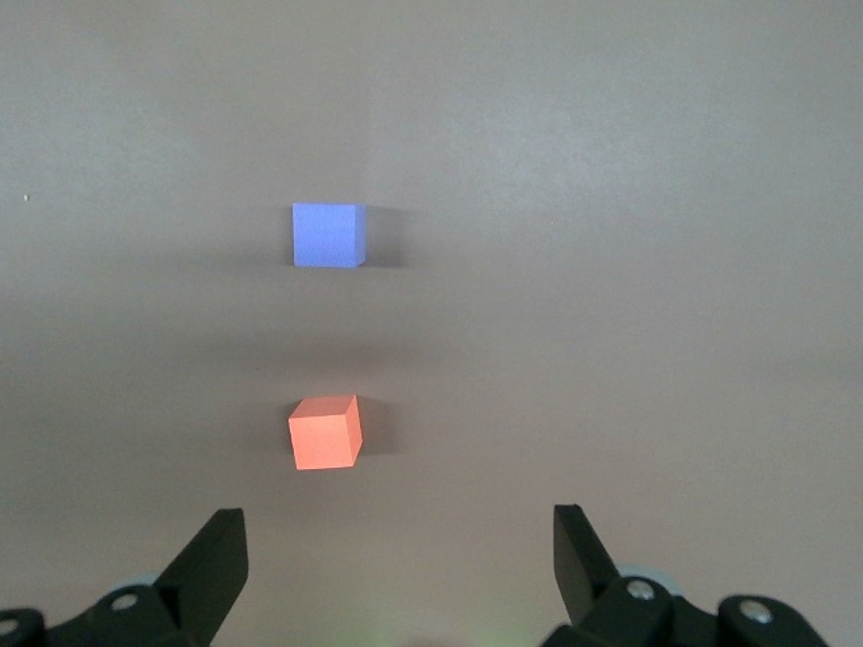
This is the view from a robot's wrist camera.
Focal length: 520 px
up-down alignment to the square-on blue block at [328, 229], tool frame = up by 11.1 cm
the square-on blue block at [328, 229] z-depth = 49.5 cm
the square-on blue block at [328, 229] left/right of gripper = left
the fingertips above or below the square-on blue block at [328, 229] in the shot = below
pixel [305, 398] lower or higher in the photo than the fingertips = higher
